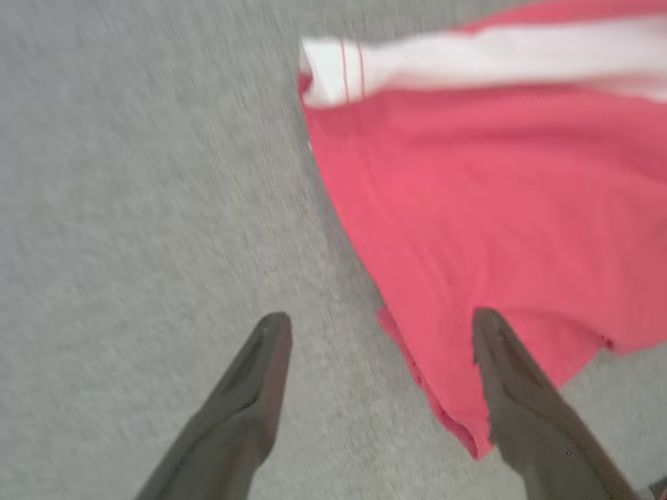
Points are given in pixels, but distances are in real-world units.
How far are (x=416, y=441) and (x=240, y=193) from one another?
0.398 feet

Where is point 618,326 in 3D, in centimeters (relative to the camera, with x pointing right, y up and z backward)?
(11.5, -3.1, -17.6)

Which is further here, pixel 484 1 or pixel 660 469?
pixel 660 469

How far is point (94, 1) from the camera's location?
0.15 metres

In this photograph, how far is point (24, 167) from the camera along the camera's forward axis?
155mm

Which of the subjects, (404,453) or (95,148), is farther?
(404,453)

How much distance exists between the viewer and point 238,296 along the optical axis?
167 millimetres

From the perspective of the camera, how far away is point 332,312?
0.17 m

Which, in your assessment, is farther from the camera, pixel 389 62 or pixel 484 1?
pixel 484 1

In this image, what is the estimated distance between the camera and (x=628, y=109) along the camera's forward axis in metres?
0.16

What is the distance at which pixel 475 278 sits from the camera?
0.16 m

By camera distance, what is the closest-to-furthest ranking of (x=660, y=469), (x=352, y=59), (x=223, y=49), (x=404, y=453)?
(x=352, y=59), (x=223, y=49), (x=404, y=453), (x=660, y=469)

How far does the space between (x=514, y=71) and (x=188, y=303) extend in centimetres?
13.6

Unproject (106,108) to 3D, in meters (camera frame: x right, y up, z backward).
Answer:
(-0.071, 0.044, -0.157)

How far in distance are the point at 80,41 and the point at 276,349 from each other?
0.405 feet

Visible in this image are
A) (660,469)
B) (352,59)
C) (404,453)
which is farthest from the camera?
(660,469)

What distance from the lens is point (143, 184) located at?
0.524 ft

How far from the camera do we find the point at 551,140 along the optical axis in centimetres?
16.7

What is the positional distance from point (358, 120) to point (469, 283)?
68 millimetres

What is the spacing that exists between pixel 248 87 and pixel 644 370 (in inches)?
8.42

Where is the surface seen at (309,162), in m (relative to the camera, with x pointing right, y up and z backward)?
(-0.008, 0.030, -0.166)

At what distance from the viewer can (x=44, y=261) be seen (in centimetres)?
15.8

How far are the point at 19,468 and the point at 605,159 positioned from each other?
237 mm
